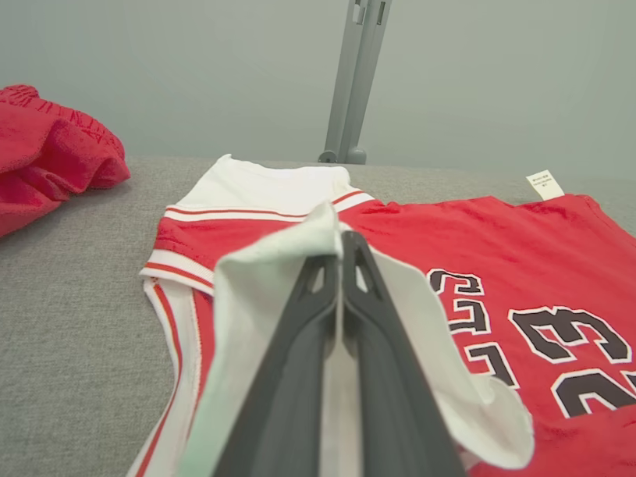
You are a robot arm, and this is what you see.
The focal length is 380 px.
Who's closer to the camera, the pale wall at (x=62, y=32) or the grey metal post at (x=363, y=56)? It looks like the pale wall is nearer.
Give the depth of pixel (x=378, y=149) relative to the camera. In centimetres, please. Looks like 76.9 cm.
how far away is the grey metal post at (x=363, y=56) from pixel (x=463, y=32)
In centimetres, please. Roughly 18.8 cm.
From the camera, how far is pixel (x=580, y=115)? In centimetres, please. 82.1 cm, roughly.
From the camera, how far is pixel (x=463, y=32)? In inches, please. It's about 25.8 in away.
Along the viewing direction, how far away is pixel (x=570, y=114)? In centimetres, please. It's about 81.3 cm away.
